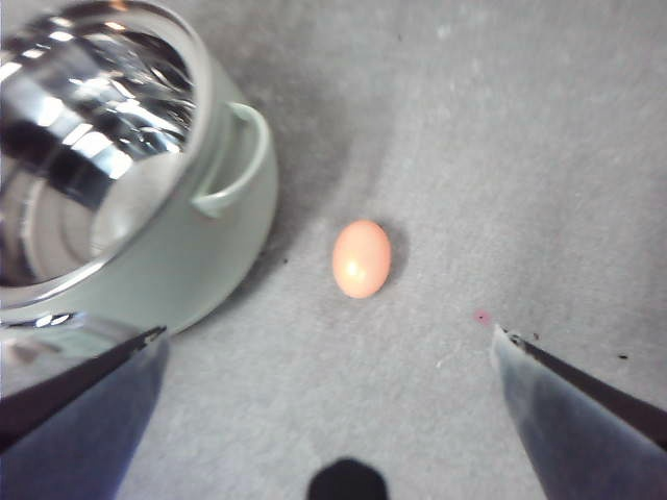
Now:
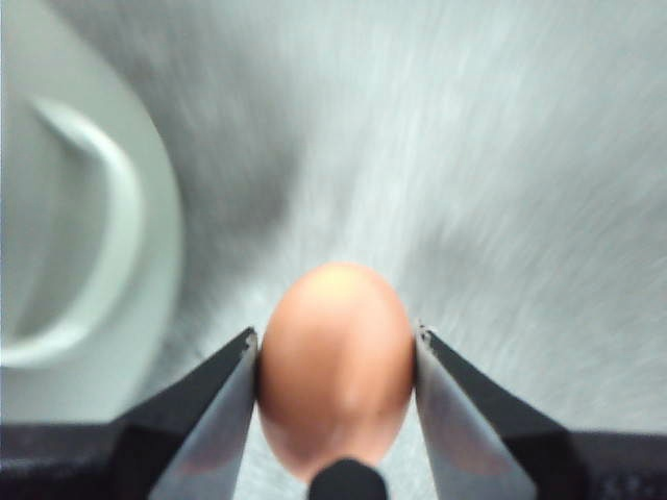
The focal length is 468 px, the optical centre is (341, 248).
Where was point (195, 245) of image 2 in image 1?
[281, 198]
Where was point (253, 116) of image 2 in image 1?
[319, 122]
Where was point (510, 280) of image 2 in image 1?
[476, 211]
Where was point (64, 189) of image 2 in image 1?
[228, 134]
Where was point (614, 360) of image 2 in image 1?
[543, 256]
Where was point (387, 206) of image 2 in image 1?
[400, 170]
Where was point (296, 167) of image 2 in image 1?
[344, 150]
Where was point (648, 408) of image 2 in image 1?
[566, 284]
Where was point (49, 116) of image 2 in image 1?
[224, 101]
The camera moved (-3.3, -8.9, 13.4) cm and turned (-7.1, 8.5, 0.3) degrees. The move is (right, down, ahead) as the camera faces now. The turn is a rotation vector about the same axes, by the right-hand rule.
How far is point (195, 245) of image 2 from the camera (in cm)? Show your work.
In image 1: (281, 198)
Lens distortion: small
Without the rotation = (281, 198) rotated by (7.1, -8.5, -0.3) degrees = (206, 136)
Shift in y = 136 - 245 = -109 px
Pixels from centre = 136 - 248 = -112 px
Depth = (focal length * move down - pixels from centre * move ahead) / shift = (468 * (-8.9) - (-112) * 13.4) / (-109) = (-4165.2 - (-1500.8)) / (-109) = -2664.4 / (-109) = 24.4 cm
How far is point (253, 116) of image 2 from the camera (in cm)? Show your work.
In image 1: (319, 122)
Lens distortion: small
Without the rotation = (319, 122) rotated by (7.1, -8.5, -0.3) degrees = (245, 54)
Shift in y = 54 - 116 = -62 px
Pixels from centre = 54 - 248 = -194 px
Depth = (focal length * move down - pixels from centre * move ahead) / shift = (468 * (-8.9) - (-194) * 13.4) / (-62) = (-4165.2 - (-2599.6)) / (-62) = -1565.6 / (-62) = 25.3 cm
